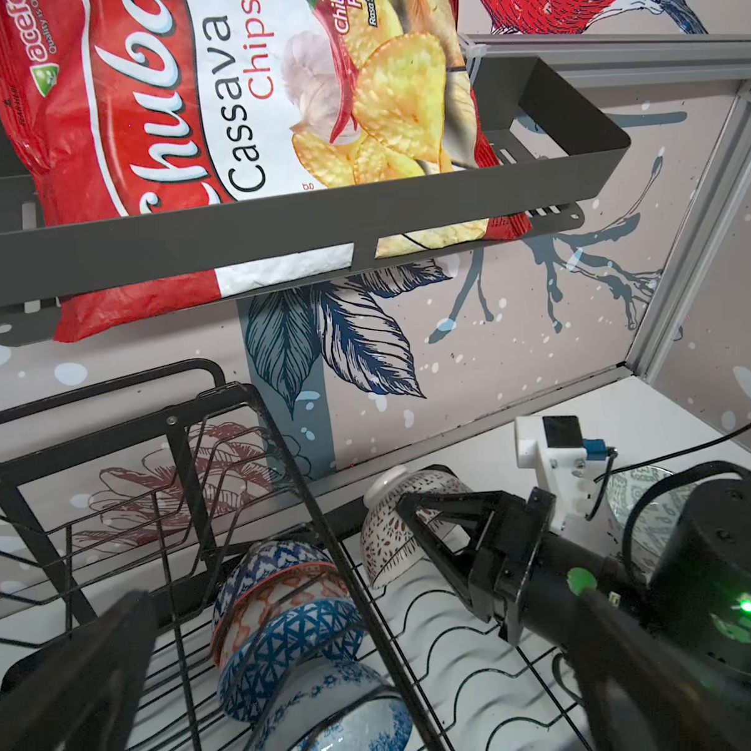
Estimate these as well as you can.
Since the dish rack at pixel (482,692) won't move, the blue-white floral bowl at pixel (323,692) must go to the right in the image to meet it.
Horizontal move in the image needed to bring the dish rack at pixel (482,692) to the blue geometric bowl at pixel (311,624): left.
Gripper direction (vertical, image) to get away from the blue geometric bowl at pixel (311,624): up.
